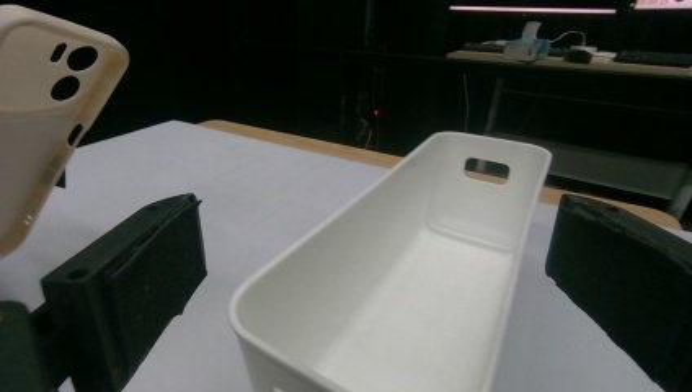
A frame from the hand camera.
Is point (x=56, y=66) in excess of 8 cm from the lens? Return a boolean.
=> True
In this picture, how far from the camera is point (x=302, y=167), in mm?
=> 497
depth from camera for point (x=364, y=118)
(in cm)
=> 214.3
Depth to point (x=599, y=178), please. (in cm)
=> 154.4
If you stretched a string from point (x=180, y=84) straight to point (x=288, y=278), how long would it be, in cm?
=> 149.1
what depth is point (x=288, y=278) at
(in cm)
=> 17.3
